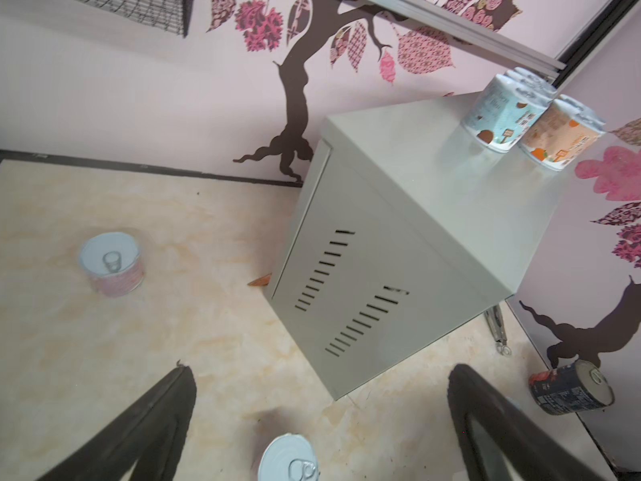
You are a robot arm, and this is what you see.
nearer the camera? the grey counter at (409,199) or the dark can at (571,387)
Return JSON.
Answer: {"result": "grey counter"}
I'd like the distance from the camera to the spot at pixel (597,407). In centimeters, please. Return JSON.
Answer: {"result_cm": 50.7}
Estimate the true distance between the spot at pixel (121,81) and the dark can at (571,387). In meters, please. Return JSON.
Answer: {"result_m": 0.999}
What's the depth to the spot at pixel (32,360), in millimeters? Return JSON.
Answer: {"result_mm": 353}
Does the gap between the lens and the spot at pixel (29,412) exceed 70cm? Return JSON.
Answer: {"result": false}
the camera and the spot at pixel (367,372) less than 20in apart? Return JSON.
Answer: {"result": true}
